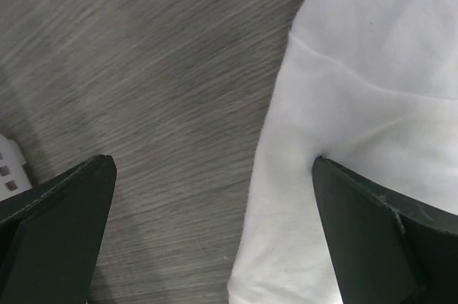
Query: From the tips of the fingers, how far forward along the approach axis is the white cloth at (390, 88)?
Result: roughly 11 mm
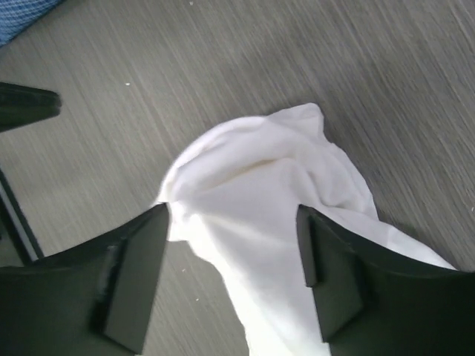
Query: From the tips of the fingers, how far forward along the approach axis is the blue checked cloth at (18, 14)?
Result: roughly 240 mm
